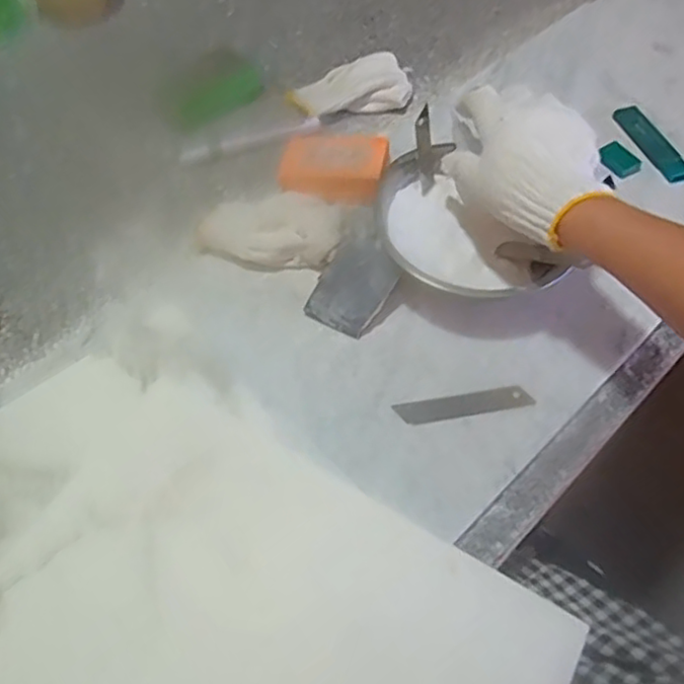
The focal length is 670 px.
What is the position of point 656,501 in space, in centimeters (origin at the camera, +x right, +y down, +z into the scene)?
(56.4, 28.5, 122.4)

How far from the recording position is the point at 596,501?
1235 mm

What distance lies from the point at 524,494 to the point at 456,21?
22.27 inches

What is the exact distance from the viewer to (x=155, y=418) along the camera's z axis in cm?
44.6

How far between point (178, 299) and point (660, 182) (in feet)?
1.454

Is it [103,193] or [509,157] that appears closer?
[509,157]

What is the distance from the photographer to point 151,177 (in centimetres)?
61.5

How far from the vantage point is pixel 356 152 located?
0.577 m

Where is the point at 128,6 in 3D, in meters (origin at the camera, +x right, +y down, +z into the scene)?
(-0.253, -0.396, 0.767)

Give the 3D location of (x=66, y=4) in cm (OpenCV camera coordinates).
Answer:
(-31.5, -38.6, 74.1)

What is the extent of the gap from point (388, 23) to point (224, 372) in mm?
514

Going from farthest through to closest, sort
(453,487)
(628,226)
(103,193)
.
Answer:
(103,193), (453,487), (628,226)

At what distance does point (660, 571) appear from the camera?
48.68 inches

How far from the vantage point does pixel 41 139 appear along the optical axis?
2.115 ft

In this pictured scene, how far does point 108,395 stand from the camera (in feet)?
1.494

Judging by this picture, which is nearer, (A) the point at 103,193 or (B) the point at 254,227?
(B) the point at 254,227

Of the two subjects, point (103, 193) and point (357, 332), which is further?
point (103, 193)

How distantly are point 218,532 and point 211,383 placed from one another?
0.348ft

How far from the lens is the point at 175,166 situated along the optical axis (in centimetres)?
61.8

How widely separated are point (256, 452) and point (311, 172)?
26.2 cm

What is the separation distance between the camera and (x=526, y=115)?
48.0cm

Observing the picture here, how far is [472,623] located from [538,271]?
0.262m

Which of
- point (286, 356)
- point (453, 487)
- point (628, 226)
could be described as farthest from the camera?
point (286, 356)
